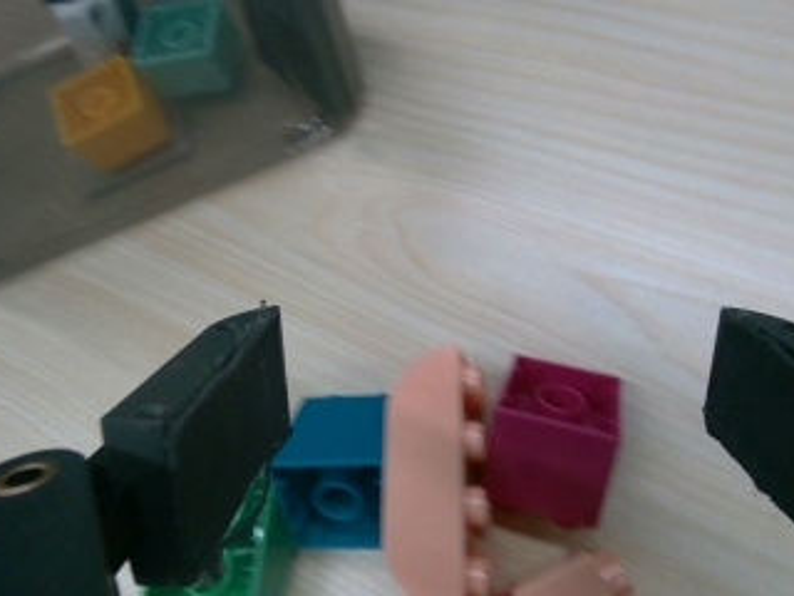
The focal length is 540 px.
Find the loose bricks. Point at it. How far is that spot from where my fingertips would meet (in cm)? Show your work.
Where the fingertips would meet: pixel (493, 329), depth ≈ 11.2 cm
Loose bricks: pixel (554, 435), depth ≈ 13.3 cm
Ahead = object depth - fingertip depth = 13.3 - 11.2 = 2.1 cm
Right of the fingertips ≈ 1.7 cm
Down from the fingertips ≈ 2.7 cm
Total distance = √(ahead² + right² + down²) = √(2.1² + 1.7² + 2.7²) = 3.8 cm
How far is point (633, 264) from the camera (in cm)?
17.8
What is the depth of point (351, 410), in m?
0.155
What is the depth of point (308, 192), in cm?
20.9
